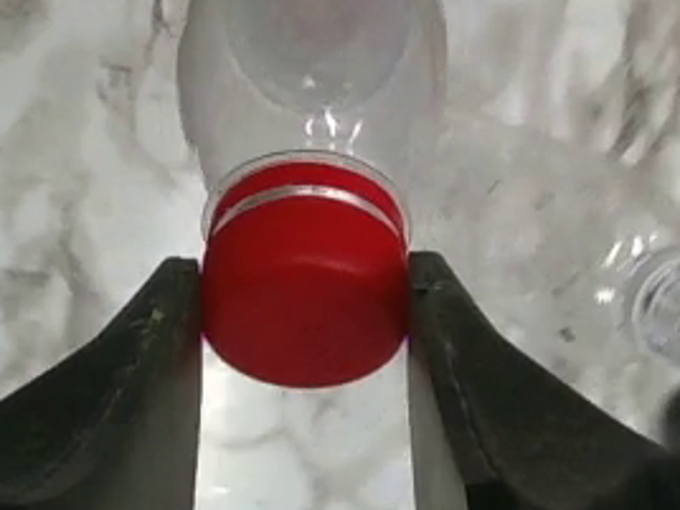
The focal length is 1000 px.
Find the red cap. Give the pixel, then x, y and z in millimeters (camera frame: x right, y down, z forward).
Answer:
(305, 285), at (-5, 4, 139)

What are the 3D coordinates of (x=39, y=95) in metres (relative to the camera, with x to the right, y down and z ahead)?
(-0.125, -0.067, 0.411)

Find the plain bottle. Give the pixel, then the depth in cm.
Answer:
(678, 305), 26.6 cm

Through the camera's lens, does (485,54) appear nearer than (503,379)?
No

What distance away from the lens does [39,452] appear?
0.082 meters

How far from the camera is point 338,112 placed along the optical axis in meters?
0.163

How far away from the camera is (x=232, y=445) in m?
0.454

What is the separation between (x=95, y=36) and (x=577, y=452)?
370mm

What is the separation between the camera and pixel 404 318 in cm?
14.5

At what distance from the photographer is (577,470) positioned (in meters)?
0.074

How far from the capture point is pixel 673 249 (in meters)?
0.282

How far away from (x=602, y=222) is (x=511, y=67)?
170 millimetres

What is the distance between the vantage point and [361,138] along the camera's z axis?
16.1cm

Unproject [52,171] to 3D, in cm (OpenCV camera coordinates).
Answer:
(-12.1, -3.6, 41.7)

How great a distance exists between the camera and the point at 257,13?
0.170m

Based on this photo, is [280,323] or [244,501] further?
[244,501]

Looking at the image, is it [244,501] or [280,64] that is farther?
[244,501]

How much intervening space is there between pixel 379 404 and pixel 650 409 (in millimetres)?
137

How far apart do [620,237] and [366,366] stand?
162mm
